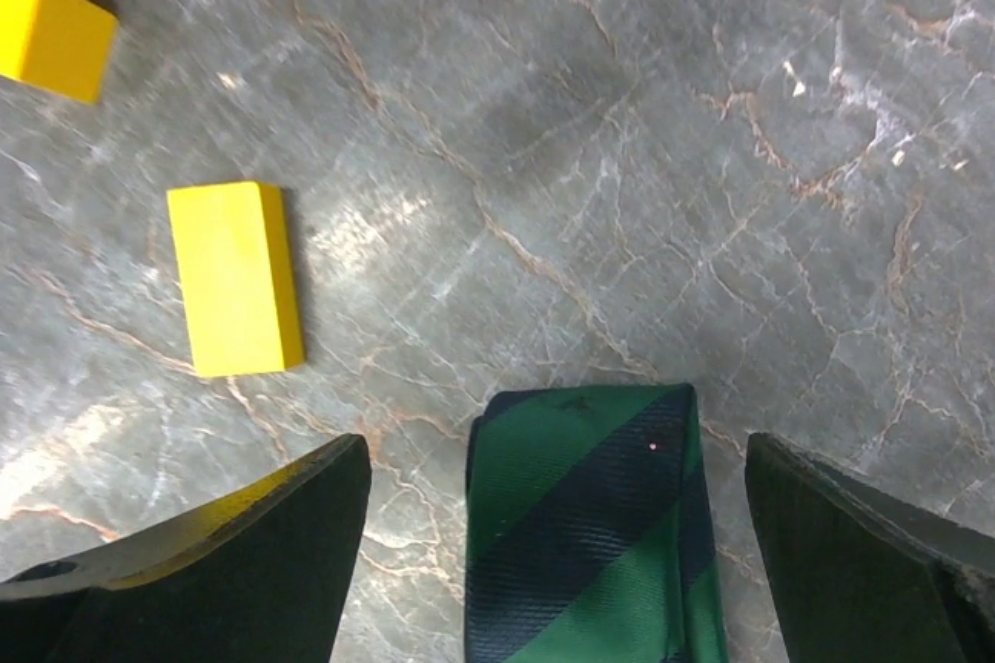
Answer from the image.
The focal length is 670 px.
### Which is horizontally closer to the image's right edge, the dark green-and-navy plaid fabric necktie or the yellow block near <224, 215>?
The dark green-and-navy plaid fabric necktie.

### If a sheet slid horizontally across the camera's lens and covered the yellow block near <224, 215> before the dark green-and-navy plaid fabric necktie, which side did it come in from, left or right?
Left.

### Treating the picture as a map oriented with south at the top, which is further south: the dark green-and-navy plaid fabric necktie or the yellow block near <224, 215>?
The yellow block.

